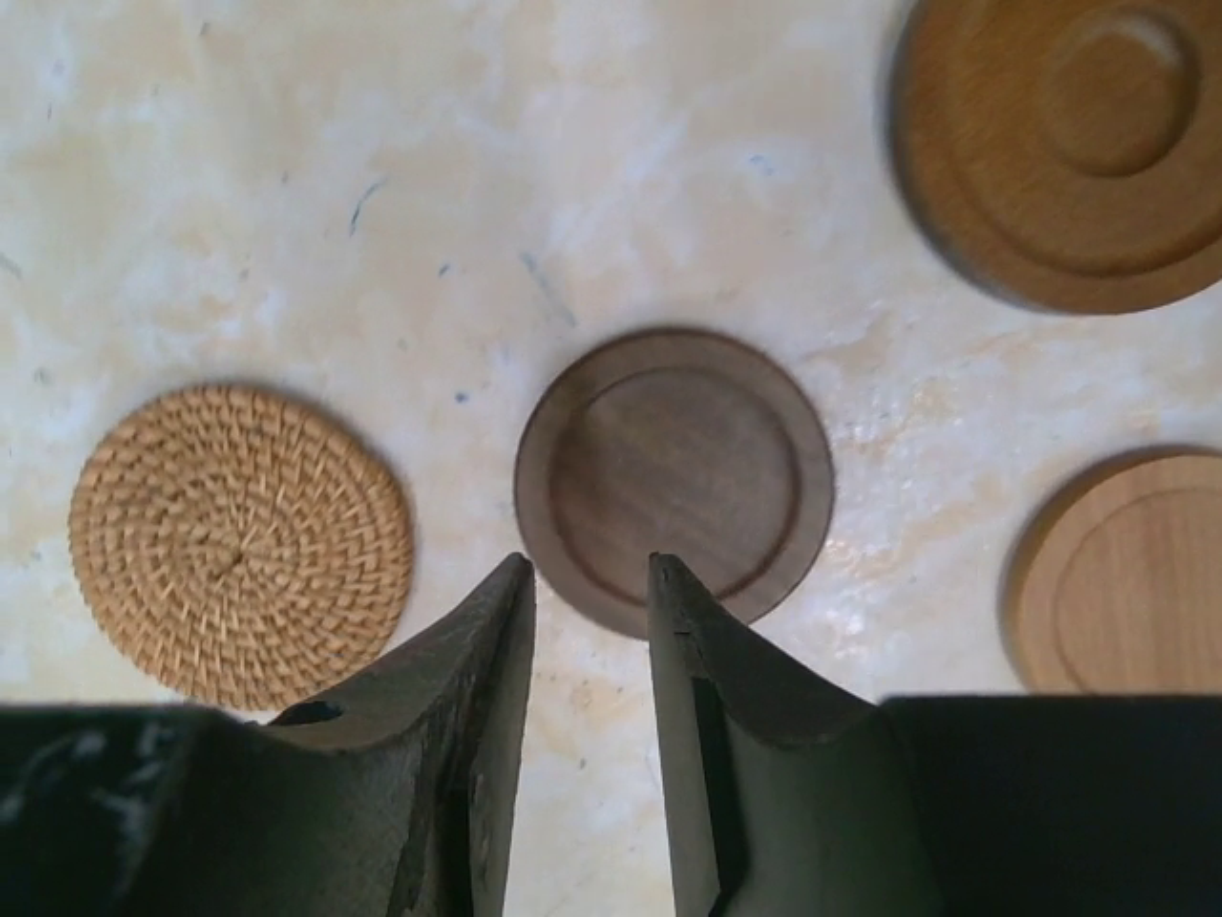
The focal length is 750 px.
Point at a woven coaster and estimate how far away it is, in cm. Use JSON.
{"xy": [241, 545], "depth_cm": 21.7}
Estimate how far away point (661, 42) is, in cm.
19.5
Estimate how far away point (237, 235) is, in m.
0.206
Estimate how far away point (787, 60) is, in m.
0.195
